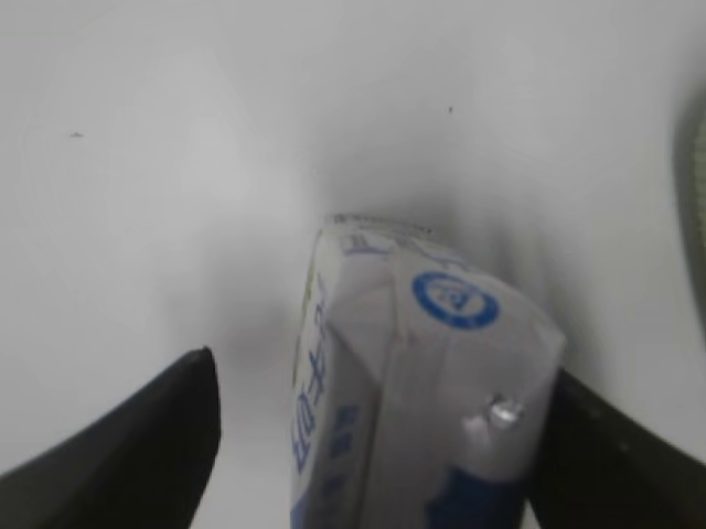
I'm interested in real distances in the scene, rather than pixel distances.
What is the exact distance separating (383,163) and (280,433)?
104 mm

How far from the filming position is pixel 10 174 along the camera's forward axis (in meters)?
0.18

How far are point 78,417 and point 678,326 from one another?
0.22m

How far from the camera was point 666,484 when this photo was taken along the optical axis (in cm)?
7.1

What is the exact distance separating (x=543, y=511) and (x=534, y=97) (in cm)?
13.2

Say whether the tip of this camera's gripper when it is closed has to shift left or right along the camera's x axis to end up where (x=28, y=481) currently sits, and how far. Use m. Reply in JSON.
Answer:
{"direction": "left", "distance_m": 0.045}

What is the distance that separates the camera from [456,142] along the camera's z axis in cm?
18.6

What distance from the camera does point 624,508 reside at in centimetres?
7.4

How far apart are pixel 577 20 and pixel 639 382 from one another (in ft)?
0.43

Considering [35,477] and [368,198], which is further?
[368,198]

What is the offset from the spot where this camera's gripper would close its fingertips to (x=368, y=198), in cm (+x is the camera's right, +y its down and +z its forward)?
(0.2, -5.0, 6.7)

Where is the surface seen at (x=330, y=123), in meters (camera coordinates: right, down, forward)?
(-0.009, -0.042, 0.183)

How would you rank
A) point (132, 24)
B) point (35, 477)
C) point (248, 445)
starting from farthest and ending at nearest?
point (248, 445)
point (132, 24)
point (35, 477)

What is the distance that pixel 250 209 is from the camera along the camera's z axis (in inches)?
7.32

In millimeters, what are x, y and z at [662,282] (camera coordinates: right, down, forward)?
(110, 12, 196)

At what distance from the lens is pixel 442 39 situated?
18.1cm

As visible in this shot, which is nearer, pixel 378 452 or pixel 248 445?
pixel 378 452

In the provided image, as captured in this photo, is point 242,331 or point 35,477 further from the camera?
point 242,331

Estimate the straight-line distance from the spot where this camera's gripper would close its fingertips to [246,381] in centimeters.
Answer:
8.7

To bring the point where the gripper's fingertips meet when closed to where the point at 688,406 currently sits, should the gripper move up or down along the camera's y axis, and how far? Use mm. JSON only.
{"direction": "down", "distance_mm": 26}

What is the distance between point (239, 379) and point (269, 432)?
0.075ft

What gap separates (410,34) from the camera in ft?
0.59

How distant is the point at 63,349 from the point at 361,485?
0.14m

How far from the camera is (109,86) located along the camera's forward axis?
0.585ft

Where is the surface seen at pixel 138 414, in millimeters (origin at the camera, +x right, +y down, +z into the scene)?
(-36, 27, 89)

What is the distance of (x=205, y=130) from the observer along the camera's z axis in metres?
0.18

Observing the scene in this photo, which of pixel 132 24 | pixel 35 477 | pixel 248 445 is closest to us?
pixel 35 477
